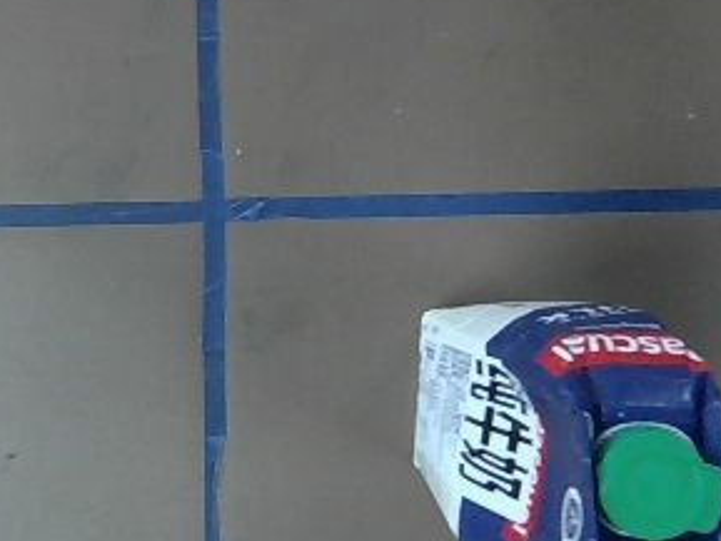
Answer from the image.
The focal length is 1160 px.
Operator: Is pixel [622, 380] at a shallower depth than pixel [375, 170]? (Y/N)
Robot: Y.
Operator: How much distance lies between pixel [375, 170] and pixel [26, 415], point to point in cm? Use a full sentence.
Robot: Going straight from pixel [375, 170] to pixel [26, 415] covers 19.3 cm.
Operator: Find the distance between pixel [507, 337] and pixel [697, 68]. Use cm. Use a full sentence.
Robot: The segment joining pixel [507, 337] and pixel [697, 68] has a length of 18.8 cm.
